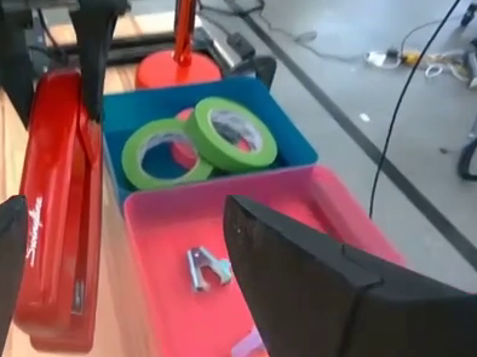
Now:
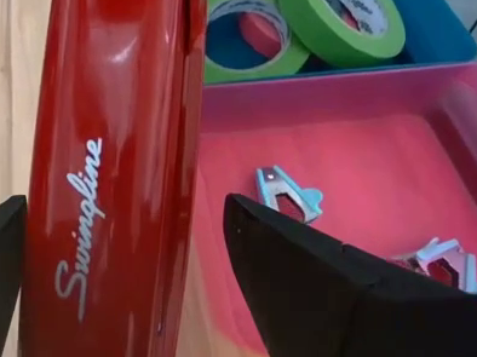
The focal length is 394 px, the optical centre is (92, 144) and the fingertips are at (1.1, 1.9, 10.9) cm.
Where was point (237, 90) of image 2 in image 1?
[162, 192]
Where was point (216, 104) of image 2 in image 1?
[154, 204]
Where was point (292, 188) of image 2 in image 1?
[211, 261]
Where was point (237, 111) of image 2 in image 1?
[167, 208]
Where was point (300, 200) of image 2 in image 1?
[217, 269]
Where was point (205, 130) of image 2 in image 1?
[148, 223]
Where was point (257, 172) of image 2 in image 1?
[187, 252]
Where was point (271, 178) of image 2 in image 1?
[197, 256]
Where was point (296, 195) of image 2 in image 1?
[214, 266]
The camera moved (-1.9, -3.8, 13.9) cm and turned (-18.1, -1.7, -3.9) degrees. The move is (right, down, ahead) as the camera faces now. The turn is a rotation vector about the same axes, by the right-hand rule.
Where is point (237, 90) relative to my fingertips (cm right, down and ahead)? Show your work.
In image 1: (162, 192)
Lens distortion: small
Without the rotation = (162, 192) rotated by (18.1, 1.7, 3.9) degrees = (176, 72)
Shift in x = 176 − 237 = -61 px
Pixels from centre = 176 − 92 = 84 px
Depth = (focal length × move right − pixels from centre × move ahead) / shift = (394 × (-1.9) − 84 × 13.9) / (-61) = (-748.6 − 1167.6) / (-61) = -1916.2 / (-61) = 31.4 cm
Right of the camera = (x − centre x) × depth / focal length = (237 − 92) × 31.4 / 394 = 11.6 cm
Down from the camera = (y − centre y) × depth / focal length = (90 − 144) × 31.4 / 394 = -4.3 cm
From the fingertips = (right, down, depth) − fingertips = (11.6, -4.3, 31.4) − (1.1, 1.9, 10.9) = (10.5, -6.2, 20.5) cm
Between the fingers? no
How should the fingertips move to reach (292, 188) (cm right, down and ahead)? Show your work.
In image 1: (211, 261)
Lens distortion: small
Without the rotation = (211, 261) rotated by (18.1, 1.7, 3.9) degrees = (215, 142)
Shift in x = 215 − 292 = -77 px
Pixels from centre = 215 − 92 = 123 px
Depth = (focal length × move right − pixels from centre × move ahead) / shift = (394 × (-1.9) − 123 × 13.9) / (-77) = (-748.6 − 1709.7) / (-77) = -2458.3 / (-77) = 31.9 cm
Right of the camera = (x − centre x) × depth / focal length = (292 − 92) × 31.9 / 394 = 16.2 cm
Down from the camera = (y − centre y) × depth / focal length = (188 − 144) × 31.9 / 394 = 3.6 cm
From the fingertips = (right, down, depth) − fingertips = (16.2, 3.6, 31.9) − (1.1, 1.9, 10.9) = (15.1, 1.7, 21.0) cm
Between the fingers? no
